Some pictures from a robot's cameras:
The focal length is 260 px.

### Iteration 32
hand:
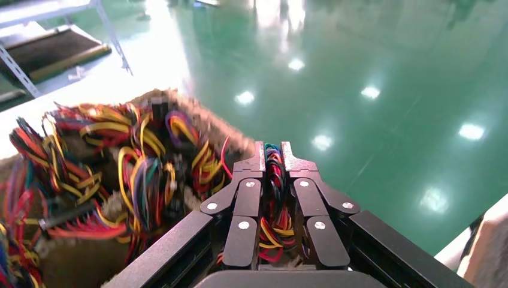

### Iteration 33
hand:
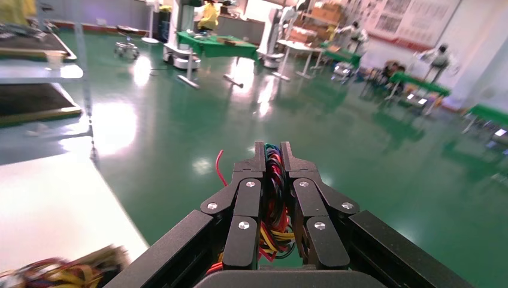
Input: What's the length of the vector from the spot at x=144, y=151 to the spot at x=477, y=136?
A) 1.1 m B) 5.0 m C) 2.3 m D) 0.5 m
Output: B
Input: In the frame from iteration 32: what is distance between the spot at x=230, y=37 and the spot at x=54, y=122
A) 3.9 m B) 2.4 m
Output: B
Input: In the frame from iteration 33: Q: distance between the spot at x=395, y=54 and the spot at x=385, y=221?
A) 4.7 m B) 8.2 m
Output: A
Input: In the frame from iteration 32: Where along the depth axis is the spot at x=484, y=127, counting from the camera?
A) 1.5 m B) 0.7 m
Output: A
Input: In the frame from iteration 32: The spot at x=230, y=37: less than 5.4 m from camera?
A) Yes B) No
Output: A
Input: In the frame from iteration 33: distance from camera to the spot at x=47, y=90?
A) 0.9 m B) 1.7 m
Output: B
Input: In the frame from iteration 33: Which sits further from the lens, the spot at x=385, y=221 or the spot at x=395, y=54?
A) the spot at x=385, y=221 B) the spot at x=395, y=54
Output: B
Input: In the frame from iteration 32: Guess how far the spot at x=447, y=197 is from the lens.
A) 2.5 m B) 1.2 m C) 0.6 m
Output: B
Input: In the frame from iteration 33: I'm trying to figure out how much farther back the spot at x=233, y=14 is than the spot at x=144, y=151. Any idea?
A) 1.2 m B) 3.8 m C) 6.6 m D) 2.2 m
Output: B
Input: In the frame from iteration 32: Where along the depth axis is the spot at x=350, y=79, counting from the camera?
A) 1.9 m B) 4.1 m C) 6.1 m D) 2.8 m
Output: A
